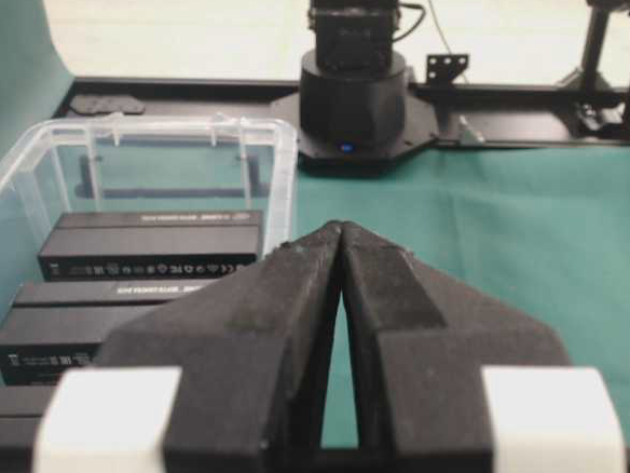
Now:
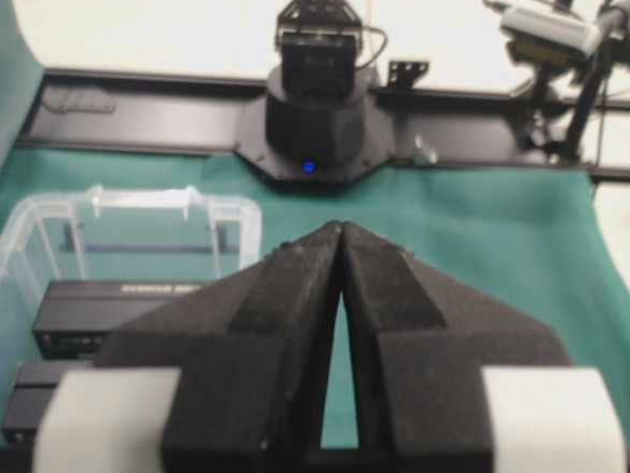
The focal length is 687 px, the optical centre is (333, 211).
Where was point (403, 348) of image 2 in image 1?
on the gripper
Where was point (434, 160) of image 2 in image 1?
[481, 139]
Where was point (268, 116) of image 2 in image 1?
[302, 100]
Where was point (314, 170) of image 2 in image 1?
[352, 150]
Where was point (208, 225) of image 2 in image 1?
[239, 153]
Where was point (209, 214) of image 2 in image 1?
[240, 139]
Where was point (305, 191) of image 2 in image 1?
[344, 173]
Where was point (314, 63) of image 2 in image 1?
[349, 34]
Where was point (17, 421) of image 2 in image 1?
[11, 339]
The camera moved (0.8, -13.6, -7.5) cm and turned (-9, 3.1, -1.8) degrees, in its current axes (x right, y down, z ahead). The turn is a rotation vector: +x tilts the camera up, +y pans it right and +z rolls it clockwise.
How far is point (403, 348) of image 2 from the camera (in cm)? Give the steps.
In image 1: it moves with the camera, so can't triangulate
Estimated depth ~ 9.1 cm
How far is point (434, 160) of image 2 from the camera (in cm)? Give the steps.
In image 1: (481, 139)
Lens distortion: small
Corrected for the turn = (481, 139) rotated by (9, -3.1, 1.8) degrees = (450, 33)
Disparity in y = 33 - 160 = -127 px
Pixels from centre = 33 - 211 = -178 px
Depth = (focal length * move down - pixels from centre * move ahead) / disparity = (687 * (-13.6) - (-178) * (-7.5)) / (-127) = (-9343.2 - 1335) / (-127) = -10678.2 / (-127) = 84.1 cm
